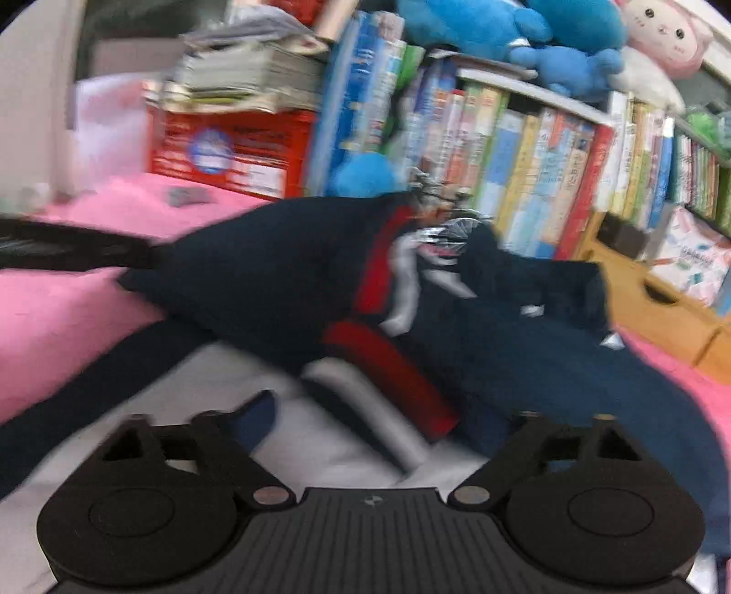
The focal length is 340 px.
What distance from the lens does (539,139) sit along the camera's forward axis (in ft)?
1.123

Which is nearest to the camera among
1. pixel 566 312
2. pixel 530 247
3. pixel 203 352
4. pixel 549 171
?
pixel 203 352

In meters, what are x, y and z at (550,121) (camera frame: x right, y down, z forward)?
(0.213, -0.234, 0.324)

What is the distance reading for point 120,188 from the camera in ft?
1.431

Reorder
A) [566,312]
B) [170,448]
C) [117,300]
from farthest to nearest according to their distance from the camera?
1. [566,312]
2. [117,300]
3. [170,448]

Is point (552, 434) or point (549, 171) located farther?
point (549, 171)

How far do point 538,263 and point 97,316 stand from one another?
43.7cm

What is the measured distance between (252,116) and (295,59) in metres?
0.105

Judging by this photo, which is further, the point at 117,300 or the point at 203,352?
the point at 117,300

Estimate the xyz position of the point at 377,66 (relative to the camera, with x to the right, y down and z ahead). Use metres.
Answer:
(0.005, -0.301, 0.336)

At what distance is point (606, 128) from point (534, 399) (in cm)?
32.1

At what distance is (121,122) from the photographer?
0.409 meters

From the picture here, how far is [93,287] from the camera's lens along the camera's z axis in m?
0.229

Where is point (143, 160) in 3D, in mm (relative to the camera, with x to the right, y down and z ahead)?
(-435, -295, 493)

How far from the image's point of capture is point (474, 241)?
0.345m

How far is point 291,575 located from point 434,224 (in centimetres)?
41.0

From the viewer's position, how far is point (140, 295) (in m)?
0.235

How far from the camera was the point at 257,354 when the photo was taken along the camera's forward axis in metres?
0.193

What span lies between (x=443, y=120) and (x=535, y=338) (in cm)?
29.2

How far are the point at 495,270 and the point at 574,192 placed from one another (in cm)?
16.3

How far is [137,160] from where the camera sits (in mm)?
481

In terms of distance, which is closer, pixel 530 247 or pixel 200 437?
pixel 200 437

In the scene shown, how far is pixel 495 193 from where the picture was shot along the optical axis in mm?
405
